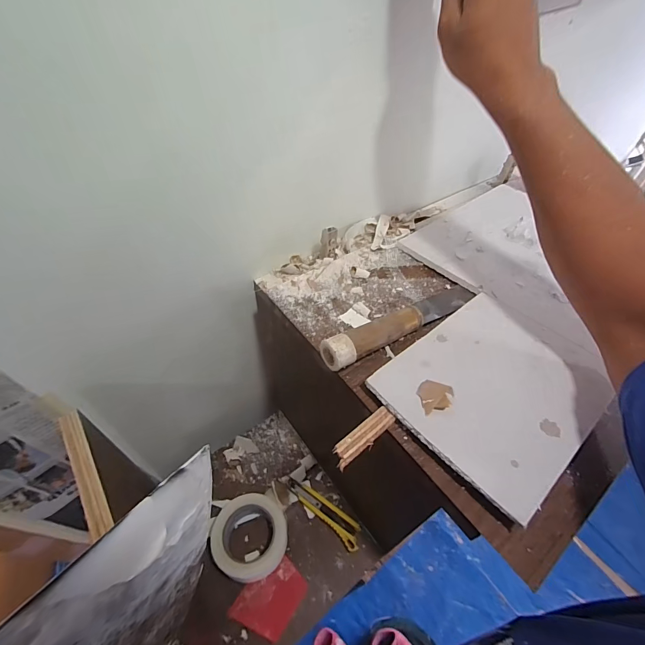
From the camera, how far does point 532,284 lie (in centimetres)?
46.1

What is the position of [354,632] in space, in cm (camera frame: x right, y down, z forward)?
(13.3, 129.8, 144.6)

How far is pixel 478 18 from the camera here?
281mm

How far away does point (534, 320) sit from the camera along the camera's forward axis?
418 mm

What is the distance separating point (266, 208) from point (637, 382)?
413mm

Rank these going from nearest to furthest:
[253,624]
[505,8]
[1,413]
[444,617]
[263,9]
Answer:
[505,8], [263,9], [1,413], [253,624], [444,617]

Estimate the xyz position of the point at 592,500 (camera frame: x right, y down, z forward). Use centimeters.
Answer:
(23.4, 15.4, 29.9)

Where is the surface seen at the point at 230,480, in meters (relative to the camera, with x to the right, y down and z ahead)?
(-0.172, 0.296, 0.649)

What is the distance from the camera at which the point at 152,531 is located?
0.675ft

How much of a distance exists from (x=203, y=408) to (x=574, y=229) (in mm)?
591

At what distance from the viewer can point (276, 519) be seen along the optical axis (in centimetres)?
56.1

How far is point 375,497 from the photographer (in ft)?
2.032

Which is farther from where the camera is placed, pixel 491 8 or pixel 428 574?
pixel 428 574

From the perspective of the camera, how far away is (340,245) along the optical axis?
1.788 ft

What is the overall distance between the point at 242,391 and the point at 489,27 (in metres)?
0.607

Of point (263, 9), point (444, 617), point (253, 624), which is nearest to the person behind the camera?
point (263, 9)

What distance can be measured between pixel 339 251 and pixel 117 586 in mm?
446

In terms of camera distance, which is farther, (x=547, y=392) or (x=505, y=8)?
(x=547, y=392)

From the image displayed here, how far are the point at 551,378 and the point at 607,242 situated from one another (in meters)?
0.141

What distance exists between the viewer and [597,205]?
289mm

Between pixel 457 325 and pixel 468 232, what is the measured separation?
212 mm

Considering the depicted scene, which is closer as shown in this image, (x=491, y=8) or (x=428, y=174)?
(x=491, y=8)

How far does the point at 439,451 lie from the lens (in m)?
0.307
